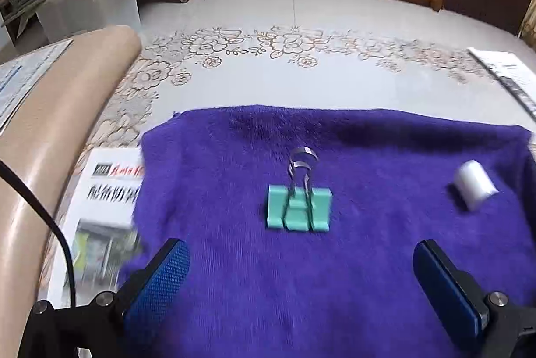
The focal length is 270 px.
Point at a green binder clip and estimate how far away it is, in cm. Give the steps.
Pixel: (301, 209)
Endpoints: (268, 187), (330, 190)
Span in pixels = √((330 − 268)² + (190 − 187)²) = 62 px
Real span ≈ 4.0 cm
Distance = focal length × real span ÷ span in pixels = 270 × 4.0 ÷ 62 = 17.4 cm
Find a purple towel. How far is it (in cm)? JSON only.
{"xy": [282, 330], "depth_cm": 14.0}
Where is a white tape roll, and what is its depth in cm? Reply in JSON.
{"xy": [472, 181], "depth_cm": 18.5}
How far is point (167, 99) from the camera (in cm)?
25.8
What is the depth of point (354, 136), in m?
0.213
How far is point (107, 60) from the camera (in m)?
0.253
